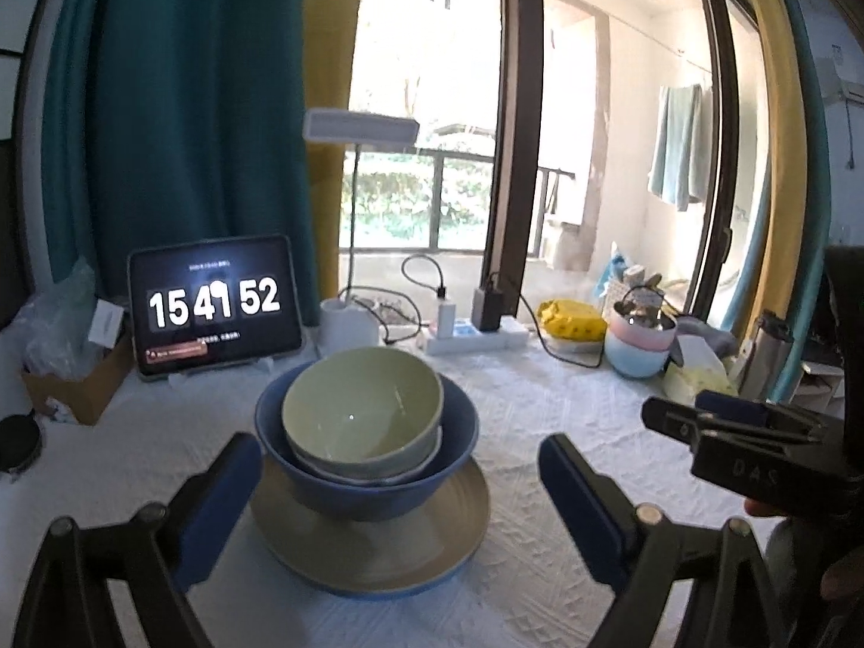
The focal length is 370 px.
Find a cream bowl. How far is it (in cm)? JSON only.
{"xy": [361, 415], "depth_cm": 28.5}
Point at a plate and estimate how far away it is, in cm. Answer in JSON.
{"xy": [404, 554], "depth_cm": 24.5}
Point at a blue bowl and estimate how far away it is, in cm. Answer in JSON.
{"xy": [338, 501], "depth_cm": 21.5}
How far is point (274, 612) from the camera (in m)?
0.196
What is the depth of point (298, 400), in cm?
27.2
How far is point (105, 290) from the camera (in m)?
0.475
